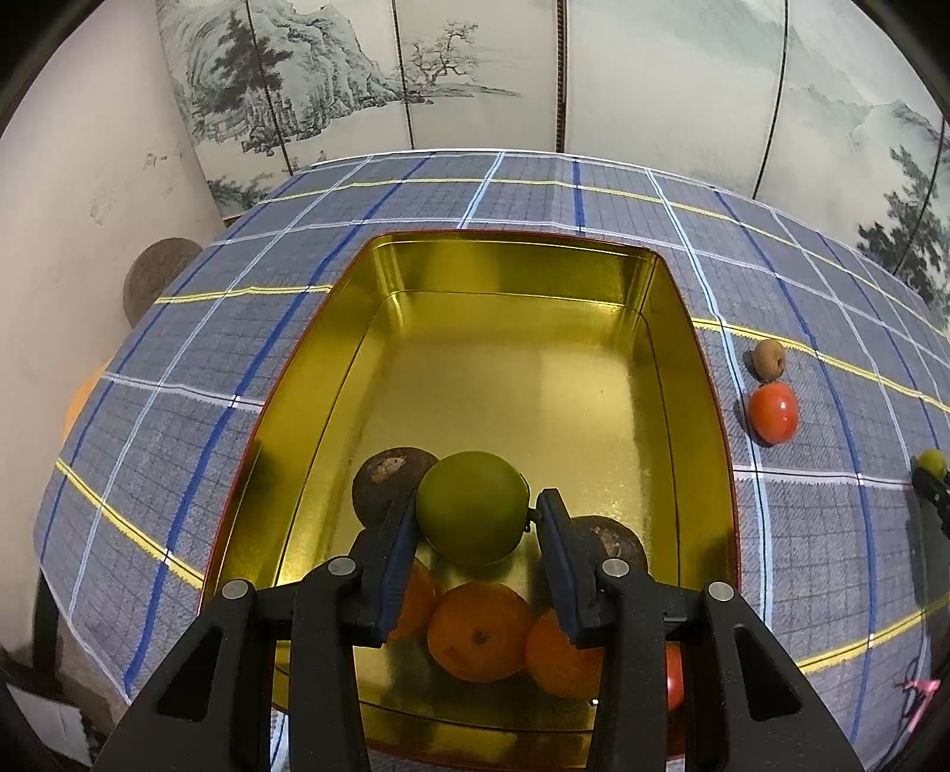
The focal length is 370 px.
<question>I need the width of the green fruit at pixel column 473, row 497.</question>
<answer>33 mm</answer>
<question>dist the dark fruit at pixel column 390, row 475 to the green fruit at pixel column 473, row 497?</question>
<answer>48 mm</answer>
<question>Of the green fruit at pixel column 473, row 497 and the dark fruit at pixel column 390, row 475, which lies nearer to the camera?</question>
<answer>the green fruit</answer>
